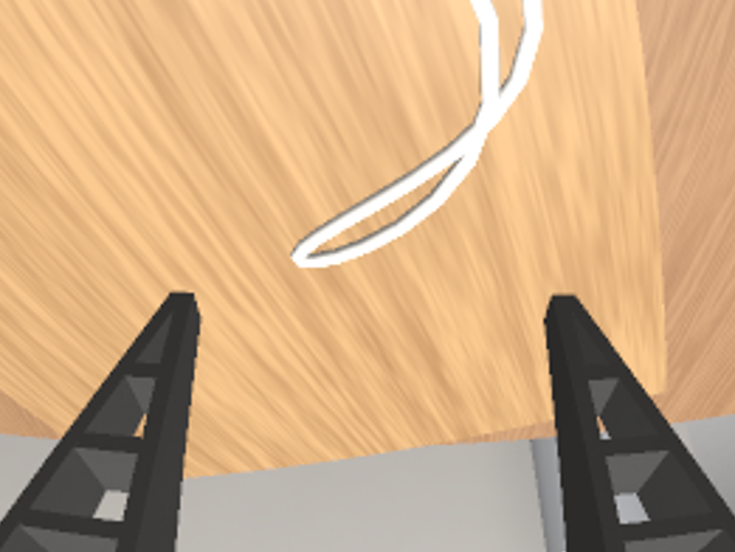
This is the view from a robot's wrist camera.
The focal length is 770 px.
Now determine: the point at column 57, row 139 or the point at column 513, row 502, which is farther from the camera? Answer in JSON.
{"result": "point at column 513, row 502"}
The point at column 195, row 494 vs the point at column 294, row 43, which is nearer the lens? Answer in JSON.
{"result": "point at column 294, row 43"}
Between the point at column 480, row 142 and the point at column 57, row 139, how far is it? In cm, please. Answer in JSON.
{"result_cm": 13}
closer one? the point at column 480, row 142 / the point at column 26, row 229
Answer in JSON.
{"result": "point at column 480, row 142"}
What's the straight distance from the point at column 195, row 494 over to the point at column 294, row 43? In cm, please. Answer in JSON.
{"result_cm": 52}
